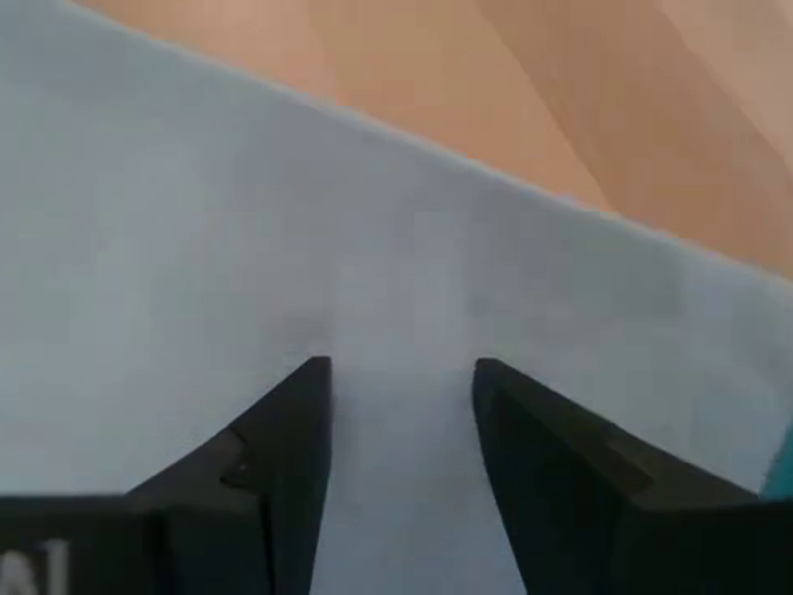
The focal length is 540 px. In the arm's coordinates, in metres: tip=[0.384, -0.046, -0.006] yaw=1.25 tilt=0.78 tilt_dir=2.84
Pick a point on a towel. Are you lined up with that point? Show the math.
Towel: at (395, 331)
Spot straight below the gripper: (409, 393)
Gap right in the picture ≈ -0.003 m
Gap up in the picture ≈ 0.014 m
Picture right, in the arm's axes = (cos(yaw), sin(yaw)) = (cos(1.25), sin(1.25)) = (0.315, 0.949)
Picture up, in the arm's axes = (-sin(yaw), cos(yaw)) = (-0.949, 0.315)
Move = gap right × picture right + gap up × picture up = -0.003 × (0.315, 0.949) + 0.014 × (-0.949, 0.315) = (-0.014, 0.002) m
New position = tip + move = (0.384, -0.046) + (-0.014, 0.002) = (0.370, -0.044) m
Length of the move = √((-0.014)² + 0.002²) = 0.014 m
Lined up (within 0.02 m)? 0.014 < 0.02, so yes
